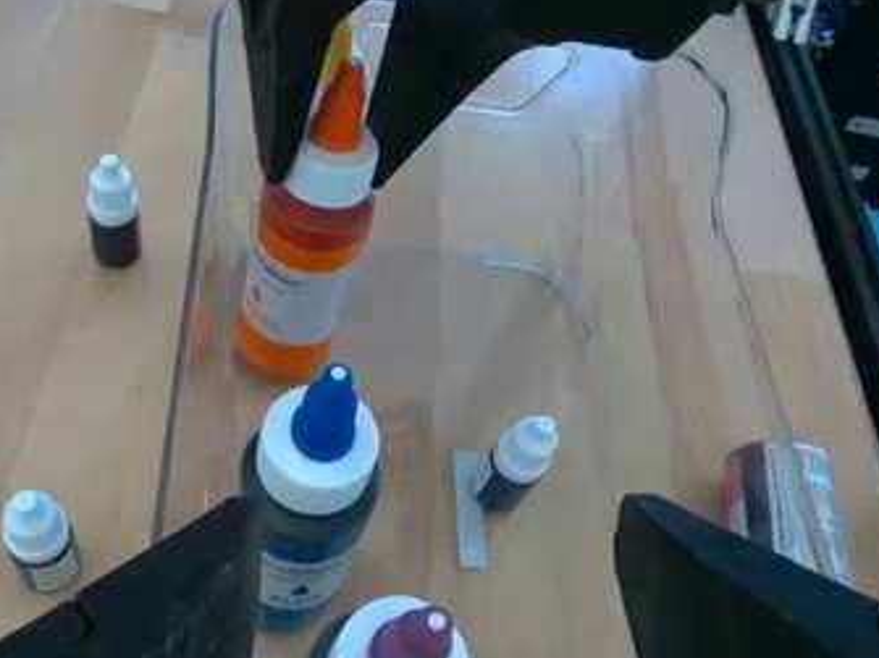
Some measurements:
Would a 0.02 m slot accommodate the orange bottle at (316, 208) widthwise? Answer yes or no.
no
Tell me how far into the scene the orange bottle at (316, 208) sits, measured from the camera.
I'd say 0.244 m.
